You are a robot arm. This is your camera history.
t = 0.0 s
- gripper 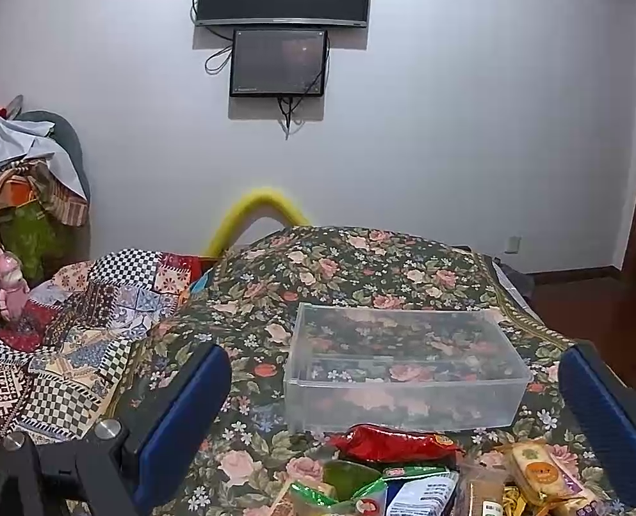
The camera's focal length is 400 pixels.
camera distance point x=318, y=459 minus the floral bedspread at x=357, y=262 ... -51.6 cm
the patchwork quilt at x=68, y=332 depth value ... 82.4 cm
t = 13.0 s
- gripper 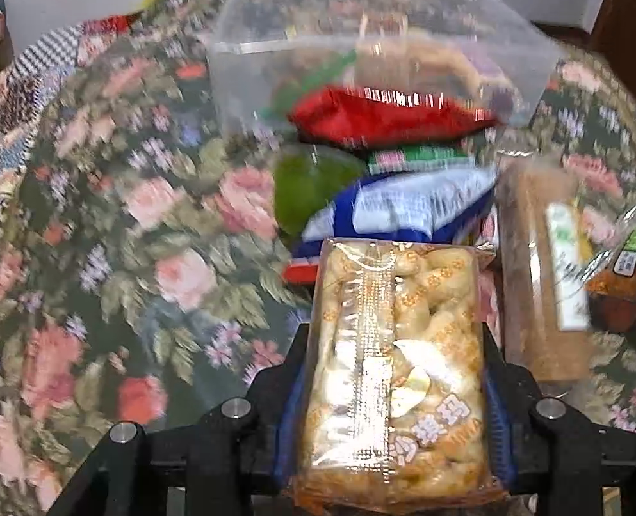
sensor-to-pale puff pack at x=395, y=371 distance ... 8.8 cm
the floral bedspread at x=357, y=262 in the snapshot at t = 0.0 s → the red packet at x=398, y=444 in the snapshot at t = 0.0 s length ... 59.0 cm
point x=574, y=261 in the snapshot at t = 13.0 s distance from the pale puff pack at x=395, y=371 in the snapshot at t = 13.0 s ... 11.4 cm
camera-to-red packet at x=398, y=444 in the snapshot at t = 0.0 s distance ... 30.0 cm
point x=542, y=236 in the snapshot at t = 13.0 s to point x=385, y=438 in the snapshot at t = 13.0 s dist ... 12.0 cm
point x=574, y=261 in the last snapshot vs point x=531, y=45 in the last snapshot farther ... Point x=531, y=45 in the last snapshot
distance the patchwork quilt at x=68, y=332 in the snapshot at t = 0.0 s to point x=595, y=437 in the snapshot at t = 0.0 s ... 103.3 cm
